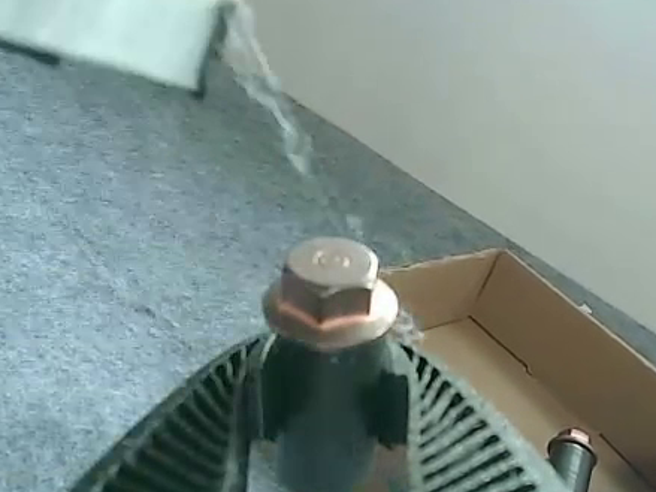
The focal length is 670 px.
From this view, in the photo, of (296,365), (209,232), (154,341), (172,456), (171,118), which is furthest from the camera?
(171,118)

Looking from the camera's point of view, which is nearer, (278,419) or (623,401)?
(278,419)

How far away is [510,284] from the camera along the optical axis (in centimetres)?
37.9

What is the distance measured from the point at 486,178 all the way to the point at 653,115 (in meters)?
0.14

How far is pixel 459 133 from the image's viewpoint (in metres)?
0.54

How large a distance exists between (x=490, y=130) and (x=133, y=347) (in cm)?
32.6

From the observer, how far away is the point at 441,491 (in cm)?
8.7

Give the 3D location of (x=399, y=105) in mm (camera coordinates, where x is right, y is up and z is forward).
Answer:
(62, 121, 573)

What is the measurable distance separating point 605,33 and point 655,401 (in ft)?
0.84

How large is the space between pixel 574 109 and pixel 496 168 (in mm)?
76

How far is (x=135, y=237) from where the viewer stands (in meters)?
0.39

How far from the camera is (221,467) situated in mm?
93

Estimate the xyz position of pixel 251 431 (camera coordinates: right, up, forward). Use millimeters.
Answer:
(-12, -30, 112)

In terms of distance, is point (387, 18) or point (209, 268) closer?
point (209, 268)

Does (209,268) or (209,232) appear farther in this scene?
(209,232)

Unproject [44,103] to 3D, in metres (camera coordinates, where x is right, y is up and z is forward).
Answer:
(-0.204, 0.103, 0.498)

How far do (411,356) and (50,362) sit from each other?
21.9 centimetres

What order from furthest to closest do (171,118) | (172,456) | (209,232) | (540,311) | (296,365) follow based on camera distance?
(171,118), (209,232), (540,311), (296,365), (172,456)

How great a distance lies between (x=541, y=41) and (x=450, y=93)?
0.282 ft

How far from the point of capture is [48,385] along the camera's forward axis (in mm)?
285

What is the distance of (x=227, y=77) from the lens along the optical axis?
0.65 meters

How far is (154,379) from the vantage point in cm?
30.3

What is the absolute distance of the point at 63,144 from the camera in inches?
18.00
